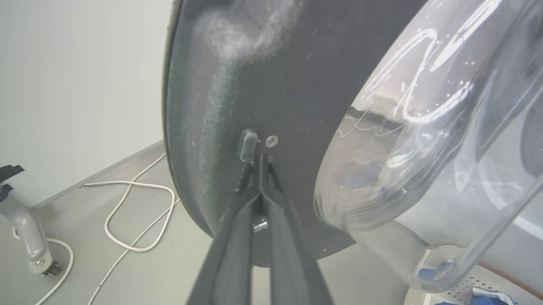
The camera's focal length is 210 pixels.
Tell me the distance from the viewpoint to the point at (183, 230). (in millimeters)
626 millimetres
Report the point-to-point distance between the point at (107, 204) and the point at (183, 230). (in millimeters)
292 millimetres
Find the depth of the point at (365, 253). (in millimeters)
578 millimetres
Checking: how far is the point at (107, 204) from my camera right now? (in millimeters)
683 millimetres
Can you tell me which is farther away, the point at (110, 285) or the point at (136, 234)?
The point at (136, 234)
What distance separates the point at (180, 267) from the camera? (in millimeters)
547 millimetres
Compute the depth of the point at (93, 256) in camera coordinates. (in millimeters)
550 millimetres
Distance from the point at (93, 256) to the point at (136, 234)? (in millimeters)
114 millimetres
